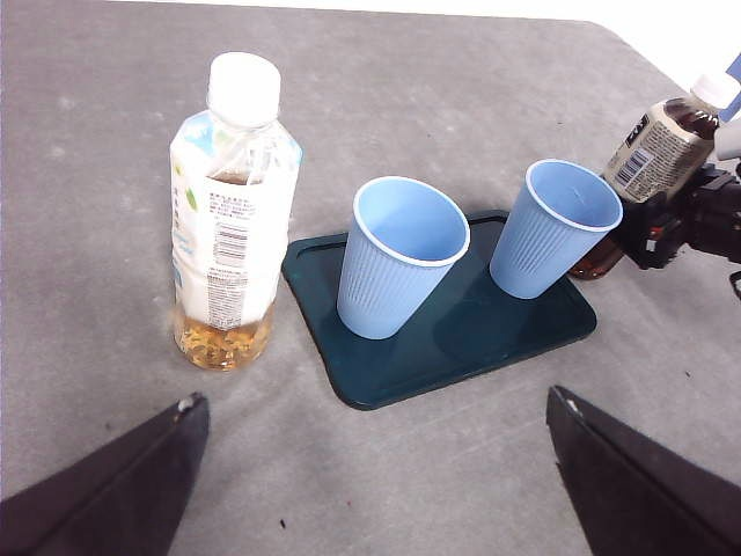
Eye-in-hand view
Along the tool's pointing axis, how far past the tip is the tray at x=464, y=337? -> 0.289 m
State whether the tray at x=464, y=337 appears left or right of the gripper. -> right
